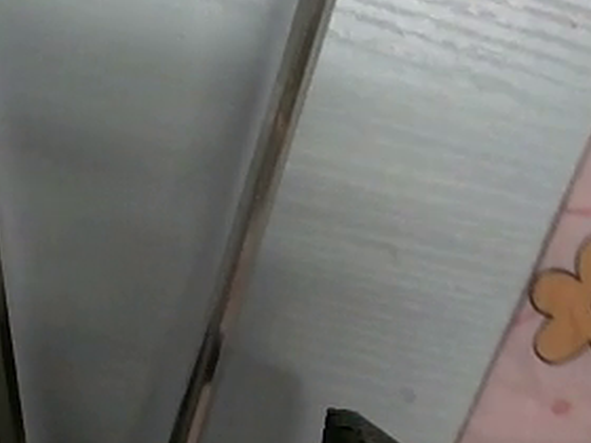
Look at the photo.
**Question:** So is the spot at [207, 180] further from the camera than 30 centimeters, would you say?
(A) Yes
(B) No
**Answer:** (B)

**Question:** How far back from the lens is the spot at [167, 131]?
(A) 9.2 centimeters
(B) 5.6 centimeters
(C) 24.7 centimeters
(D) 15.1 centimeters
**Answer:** (D)

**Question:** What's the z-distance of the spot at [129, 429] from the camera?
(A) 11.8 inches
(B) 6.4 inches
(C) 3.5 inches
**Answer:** (B)

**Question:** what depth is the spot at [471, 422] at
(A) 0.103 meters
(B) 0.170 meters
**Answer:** (B)

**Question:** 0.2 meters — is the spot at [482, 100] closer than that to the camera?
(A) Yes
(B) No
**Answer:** (A)

